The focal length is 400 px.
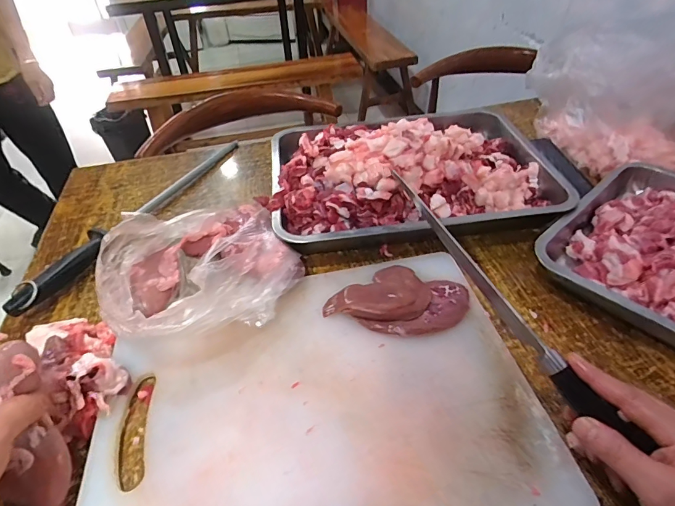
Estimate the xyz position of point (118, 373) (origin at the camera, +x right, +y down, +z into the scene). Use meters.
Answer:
(-0.206, 0.113, 0.377)

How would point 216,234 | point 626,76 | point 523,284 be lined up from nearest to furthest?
1. point 523,284
2. point 216,234
3. point 626,76

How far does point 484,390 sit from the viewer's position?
14.52 inches

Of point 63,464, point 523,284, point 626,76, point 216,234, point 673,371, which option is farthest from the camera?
point 626,76

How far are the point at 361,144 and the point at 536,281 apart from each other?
0.28 meters

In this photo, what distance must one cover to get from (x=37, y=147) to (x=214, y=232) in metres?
1.24

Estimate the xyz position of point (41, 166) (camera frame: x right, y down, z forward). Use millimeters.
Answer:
(-1035, -303, 1406)

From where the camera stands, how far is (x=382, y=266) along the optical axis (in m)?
0.49

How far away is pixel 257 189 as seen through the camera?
63.2 cm

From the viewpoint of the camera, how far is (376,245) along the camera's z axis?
52.1 centimetres

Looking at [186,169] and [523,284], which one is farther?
[186,169]

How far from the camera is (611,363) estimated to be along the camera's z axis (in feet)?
1.29

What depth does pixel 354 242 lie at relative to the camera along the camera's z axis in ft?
1.72

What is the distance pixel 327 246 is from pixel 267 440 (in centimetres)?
25.3

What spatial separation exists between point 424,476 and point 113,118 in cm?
211.7

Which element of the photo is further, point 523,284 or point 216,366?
point 523,284

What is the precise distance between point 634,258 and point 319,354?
351mm

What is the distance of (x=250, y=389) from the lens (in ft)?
1.23

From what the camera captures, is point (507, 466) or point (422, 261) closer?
point (507, 466)

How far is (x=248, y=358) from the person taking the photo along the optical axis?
401 mm

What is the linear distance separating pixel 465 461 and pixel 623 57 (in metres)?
0.61

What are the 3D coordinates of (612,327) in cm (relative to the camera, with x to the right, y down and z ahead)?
(29.1, 7.8, 42.4)

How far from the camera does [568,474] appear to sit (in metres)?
0.31
